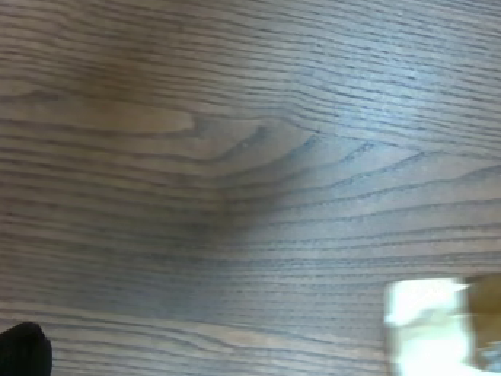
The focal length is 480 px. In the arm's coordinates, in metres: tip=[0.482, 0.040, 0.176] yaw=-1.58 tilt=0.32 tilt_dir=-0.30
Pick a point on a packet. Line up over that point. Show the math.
Packet: pixel (474, 325)
Going straight down, the gripper lands at: (262, 194)
Offset right in the image ≈ 0.134 m
Offset up in the image ≈ -0.085 m
Image right, in the arm's axes = (cos(yaw), sin(yaw)) = (cos(-1.58), sin(-1.58)) = (-0.009, -1.000)
Image up, in the arm's axes = (-sin(yaw), cos(yaw)) = (1.000, -0.009)
Move = offset right * image right + offset up * image up = 0.134 * (-0.009, -1.000) + (-0.085) * (1.000, -0.009) = (-0.086, -0.133) m
Target = tip + move = (0.482, 0.040) + (-0.086, -0.133) = (0.396, -0.093) m
Distance to move = sqrt((-0.086)^2 + (-0.133)^2) = 0.158 m
Lined up to begin with (within 0.02 m)? 0.158 >= 0.02, so no
